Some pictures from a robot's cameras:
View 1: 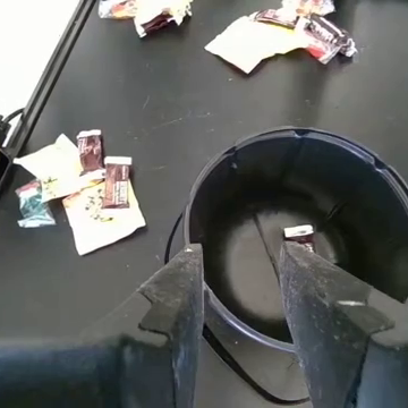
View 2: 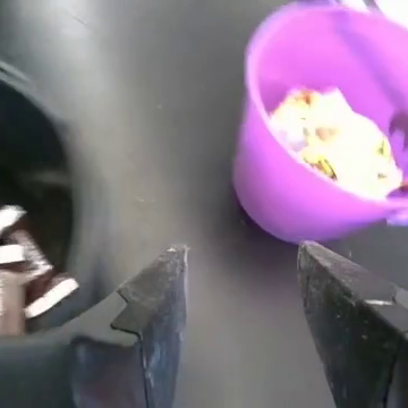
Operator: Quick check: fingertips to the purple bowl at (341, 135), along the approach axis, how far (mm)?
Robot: about 143 mm
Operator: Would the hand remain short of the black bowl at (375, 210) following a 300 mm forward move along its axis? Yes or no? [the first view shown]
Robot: no
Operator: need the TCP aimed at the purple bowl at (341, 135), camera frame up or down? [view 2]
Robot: up
